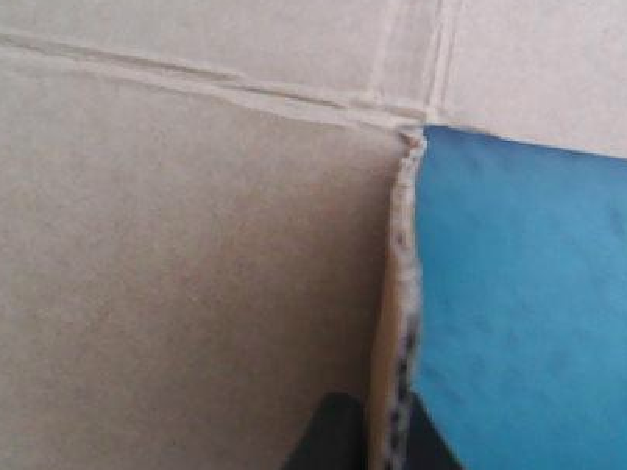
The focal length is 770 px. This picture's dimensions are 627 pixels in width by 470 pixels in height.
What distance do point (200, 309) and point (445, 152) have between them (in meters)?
0.061

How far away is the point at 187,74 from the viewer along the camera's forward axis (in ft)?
0.506

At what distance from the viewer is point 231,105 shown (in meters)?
0.156

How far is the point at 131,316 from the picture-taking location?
0.165 m

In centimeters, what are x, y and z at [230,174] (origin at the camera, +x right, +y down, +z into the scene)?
(-1.7, -1.2, 15.9)

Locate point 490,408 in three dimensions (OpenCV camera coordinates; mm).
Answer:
(40, 39, 171)

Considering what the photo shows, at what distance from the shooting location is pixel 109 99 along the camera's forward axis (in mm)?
155

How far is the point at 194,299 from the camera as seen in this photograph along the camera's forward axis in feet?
0.538

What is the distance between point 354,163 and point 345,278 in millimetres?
25

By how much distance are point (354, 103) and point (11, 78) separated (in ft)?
0.218

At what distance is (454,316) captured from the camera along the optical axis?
0.166m

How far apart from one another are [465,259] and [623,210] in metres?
0.035

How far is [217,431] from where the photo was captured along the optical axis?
17.0 centimetres

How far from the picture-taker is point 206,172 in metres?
0.158

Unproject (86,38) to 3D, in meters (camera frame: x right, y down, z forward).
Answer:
(-0.043, -0.038, 0.152)

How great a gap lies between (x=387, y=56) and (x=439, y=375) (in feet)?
0.229

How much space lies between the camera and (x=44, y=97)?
155mm

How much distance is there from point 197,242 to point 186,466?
5.1 cm
